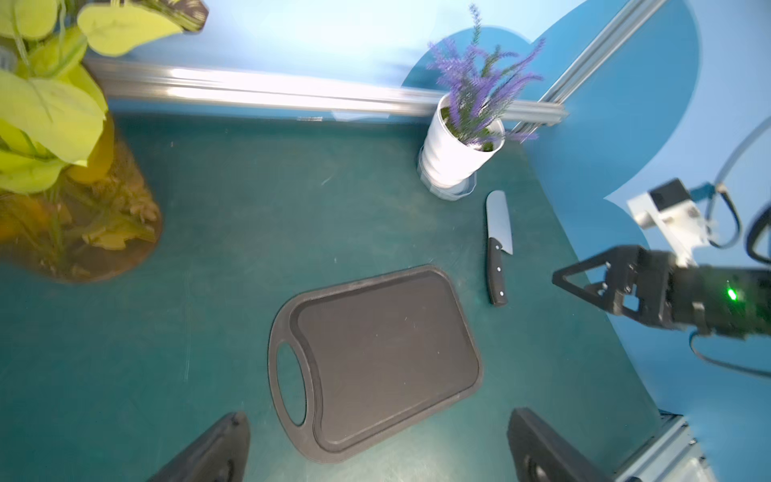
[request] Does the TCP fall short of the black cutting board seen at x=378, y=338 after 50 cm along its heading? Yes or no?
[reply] no
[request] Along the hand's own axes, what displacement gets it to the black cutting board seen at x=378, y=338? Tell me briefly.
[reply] Go 0.3 cm left, 19.2 cm down and 23.5 cm forward.
